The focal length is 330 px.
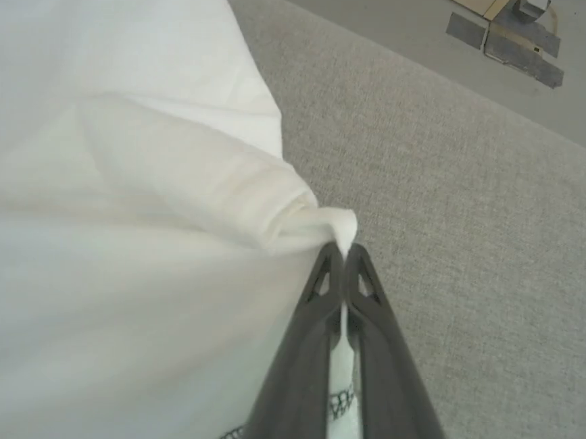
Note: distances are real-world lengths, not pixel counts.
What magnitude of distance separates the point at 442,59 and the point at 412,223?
560 millimetres

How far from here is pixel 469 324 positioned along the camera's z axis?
13.7 centimetres

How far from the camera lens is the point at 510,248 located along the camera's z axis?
0.147 metres

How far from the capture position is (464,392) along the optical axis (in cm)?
13.1

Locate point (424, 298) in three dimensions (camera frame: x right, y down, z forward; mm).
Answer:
(57, 34, 137)

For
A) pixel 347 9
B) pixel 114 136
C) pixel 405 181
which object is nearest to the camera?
pixel 114 136

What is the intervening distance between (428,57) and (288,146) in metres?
0.555

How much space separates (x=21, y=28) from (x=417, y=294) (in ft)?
0.645

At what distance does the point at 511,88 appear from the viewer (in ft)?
1.891

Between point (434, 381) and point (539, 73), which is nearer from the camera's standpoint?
point (434, 381)

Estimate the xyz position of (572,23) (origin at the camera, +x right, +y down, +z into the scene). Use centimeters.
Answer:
(57.4, -40.7, 61.1)

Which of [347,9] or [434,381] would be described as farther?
[347,9]

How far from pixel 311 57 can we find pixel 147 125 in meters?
0.084

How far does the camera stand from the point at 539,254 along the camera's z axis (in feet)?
0.487

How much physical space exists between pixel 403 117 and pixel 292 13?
0.080 meters

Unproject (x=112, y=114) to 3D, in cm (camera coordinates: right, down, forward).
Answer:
(-6.6, -3.9, 13.0)

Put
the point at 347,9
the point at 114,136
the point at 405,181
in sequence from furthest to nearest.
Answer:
the point at 347,9 > the point at 405,181 > the point at 114,136

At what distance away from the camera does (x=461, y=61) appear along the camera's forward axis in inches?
22.63

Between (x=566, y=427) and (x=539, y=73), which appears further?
(x=539, y=73)

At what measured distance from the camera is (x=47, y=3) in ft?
0.474

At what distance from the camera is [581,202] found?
0.160m

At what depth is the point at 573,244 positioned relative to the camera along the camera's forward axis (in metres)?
0.152
